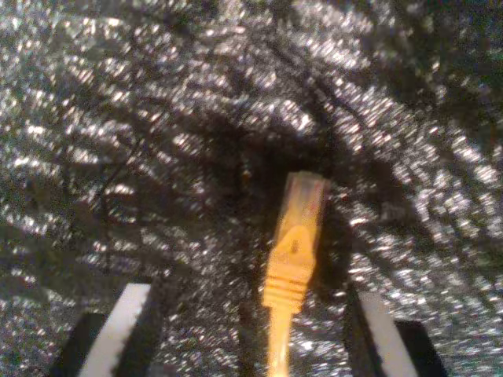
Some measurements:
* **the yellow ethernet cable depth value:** 12.7 centimeters
